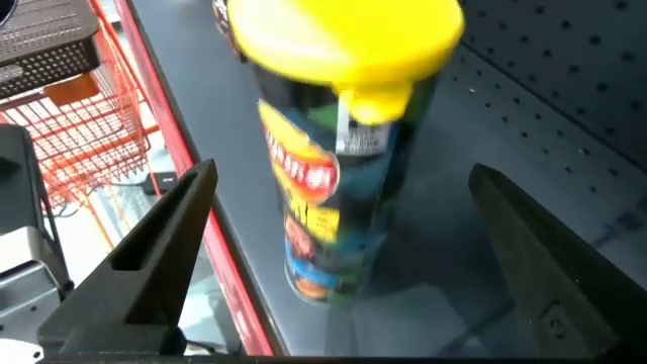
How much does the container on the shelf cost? I can't tell its price from this photo.
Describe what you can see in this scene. A tube-shaped container with a yellow lid and a colourful label stands on a dark grey shelf, between the two black fingers of a gripper. The shelf has a red front edge and a back panel dotted with holes. Off to the left are a red wire basket or cart and a dark basket with holes in it.
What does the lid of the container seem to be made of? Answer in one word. Plastic
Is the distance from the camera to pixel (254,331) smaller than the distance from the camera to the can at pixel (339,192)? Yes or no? no
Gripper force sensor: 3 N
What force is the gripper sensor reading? The gripper force sensor reads 3 N.
